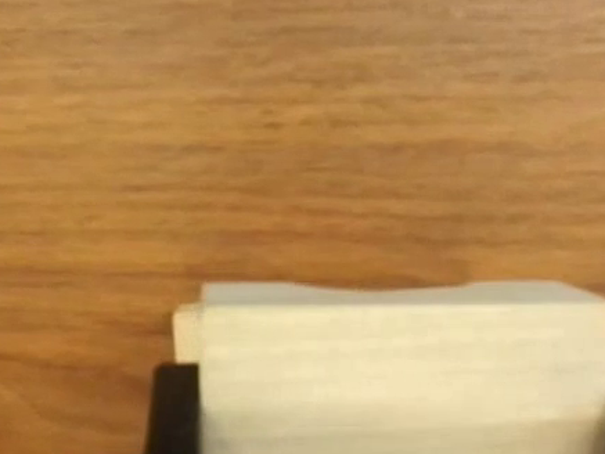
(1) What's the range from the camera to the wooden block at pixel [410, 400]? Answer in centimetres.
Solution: 15.2 cm
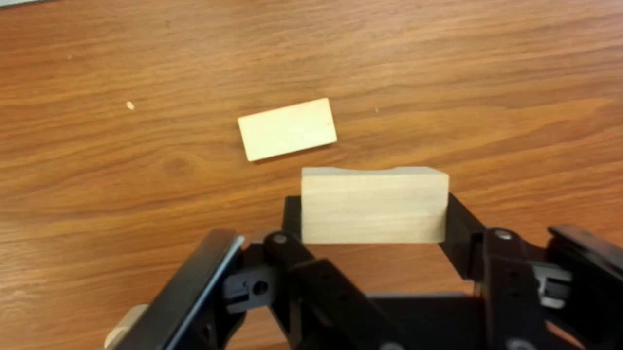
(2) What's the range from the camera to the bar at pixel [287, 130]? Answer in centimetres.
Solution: 23.2 cm
